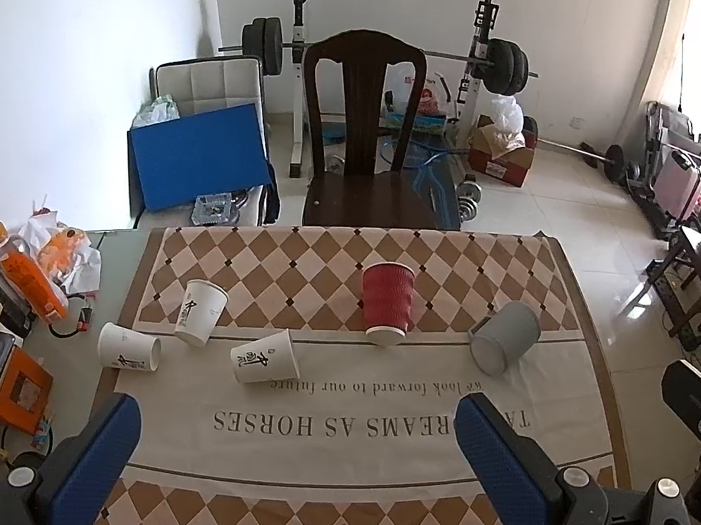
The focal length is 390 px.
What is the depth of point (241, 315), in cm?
64.3
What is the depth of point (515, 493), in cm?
7.5
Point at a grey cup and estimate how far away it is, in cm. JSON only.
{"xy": [506, 338], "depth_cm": 50.9}
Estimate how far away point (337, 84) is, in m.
2.208
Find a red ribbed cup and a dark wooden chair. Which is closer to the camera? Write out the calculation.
Red ribbed cup: at (388, 304), depth ≈ 57.4 cm
Dark wooden chair: at (365, 135), depth ≈ 129.7 cm
Depths: 57.4 < 129.7
Closer to the camera: red ribbed cup
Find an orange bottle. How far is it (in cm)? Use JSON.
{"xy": [27, 272], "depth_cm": 53.0}
